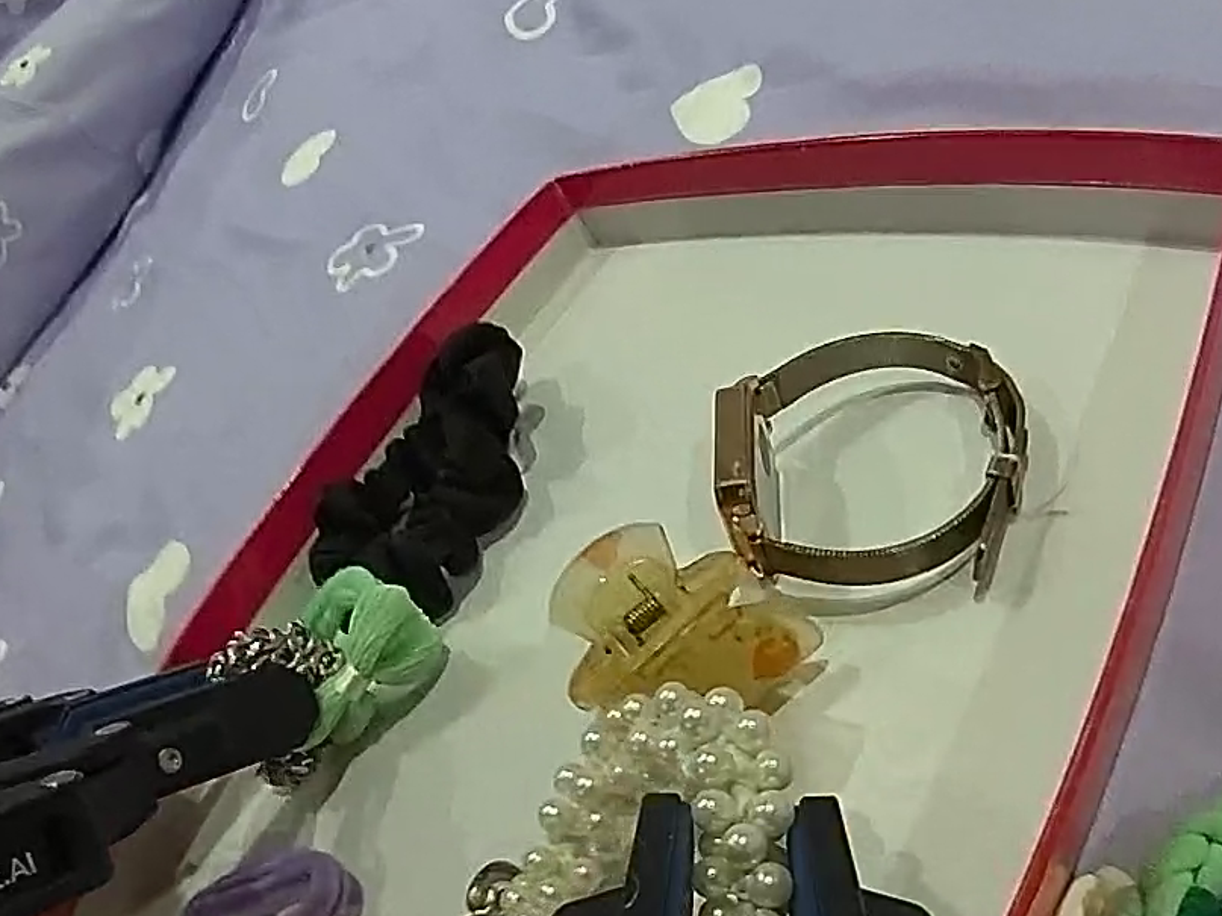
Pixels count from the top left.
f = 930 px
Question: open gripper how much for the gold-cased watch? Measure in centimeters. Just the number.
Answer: 6

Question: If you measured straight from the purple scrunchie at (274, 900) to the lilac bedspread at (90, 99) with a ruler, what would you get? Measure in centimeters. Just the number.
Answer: 62

